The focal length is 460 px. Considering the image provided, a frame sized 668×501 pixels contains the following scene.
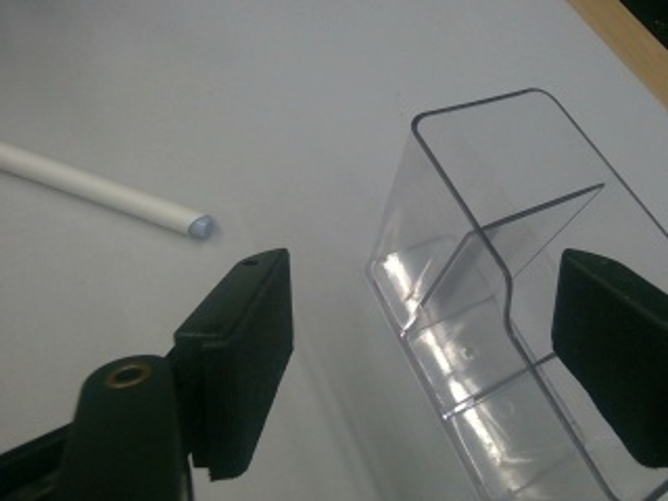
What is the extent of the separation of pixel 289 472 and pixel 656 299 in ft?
0.514

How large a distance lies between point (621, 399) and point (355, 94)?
0.259 metres

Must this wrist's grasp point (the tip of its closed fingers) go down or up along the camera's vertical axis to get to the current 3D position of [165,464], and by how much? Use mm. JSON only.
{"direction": "down", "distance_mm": 17}

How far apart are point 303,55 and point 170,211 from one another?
0.154 metres

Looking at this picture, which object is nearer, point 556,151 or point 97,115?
point 556,151

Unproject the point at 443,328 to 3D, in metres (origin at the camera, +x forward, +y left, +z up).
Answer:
(0.179, -0.044, -0.031)

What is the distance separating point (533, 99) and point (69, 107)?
241 mm

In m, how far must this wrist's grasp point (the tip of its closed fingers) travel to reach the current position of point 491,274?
0.034

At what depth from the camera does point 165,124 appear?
0.264 m

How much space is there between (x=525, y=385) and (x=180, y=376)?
10.3 centimetres

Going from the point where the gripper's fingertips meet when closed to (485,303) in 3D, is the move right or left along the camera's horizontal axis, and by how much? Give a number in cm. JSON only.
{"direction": "right", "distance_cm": 2.9}

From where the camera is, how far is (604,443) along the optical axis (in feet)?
0.663

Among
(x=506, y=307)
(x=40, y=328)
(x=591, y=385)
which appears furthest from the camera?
(x=40, y=328)

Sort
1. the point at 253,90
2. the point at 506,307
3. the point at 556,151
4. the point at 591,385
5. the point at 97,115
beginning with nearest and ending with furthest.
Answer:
the point at 591,385 < the point at 506,307 < the point at 556,151 < the point at 97,115 < the point at 253,90

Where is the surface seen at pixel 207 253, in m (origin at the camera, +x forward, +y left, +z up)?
(0.228, 0.061, -0.002)

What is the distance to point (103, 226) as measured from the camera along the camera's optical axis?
0.228 m

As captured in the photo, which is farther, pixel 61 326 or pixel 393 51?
pixel 393 51

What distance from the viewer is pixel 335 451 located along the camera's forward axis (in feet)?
0.625

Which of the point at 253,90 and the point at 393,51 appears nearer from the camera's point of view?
the point at 253,90

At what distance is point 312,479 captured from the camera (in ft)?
0.606

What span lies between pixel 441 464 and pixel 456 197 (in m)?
0.123

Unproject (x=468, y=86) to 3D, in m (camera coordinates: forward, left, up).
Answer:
(0.318, -0.097, 0.118)

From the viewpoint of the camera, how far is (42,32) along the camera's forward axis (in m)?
0.286

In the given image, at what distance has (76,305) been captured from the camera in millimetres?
208

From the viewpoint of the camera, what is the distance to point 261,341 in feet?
0.256

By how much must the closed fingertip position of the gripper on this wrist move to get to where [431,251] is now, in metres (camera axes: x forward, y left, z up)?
(0.055, -0.017, 0.006)

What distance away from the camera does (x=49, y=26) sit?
11.40 inches
